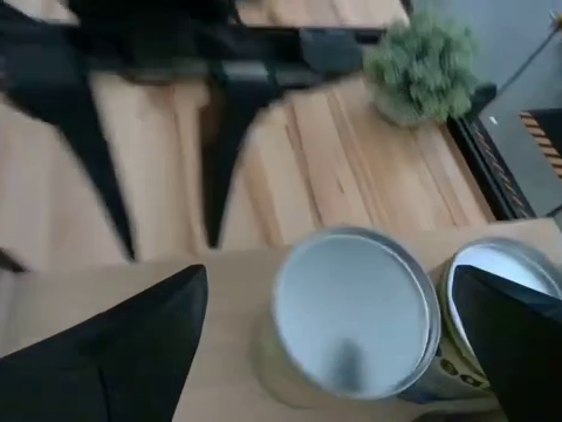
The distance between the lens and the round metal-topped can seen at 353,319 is 14.7 cm.
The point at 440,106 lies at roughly 46.0 cm from the camera.
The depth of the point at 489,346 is 8.7 cm.
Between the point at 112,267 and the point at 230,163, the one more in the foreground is the point at 230,163.
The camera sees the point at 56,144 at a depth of 43.5 cm.
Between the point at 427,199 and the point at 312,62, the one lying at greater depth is the point at 427,199.
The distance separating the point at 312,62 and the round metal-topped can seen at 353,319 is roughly 11.6 cm.
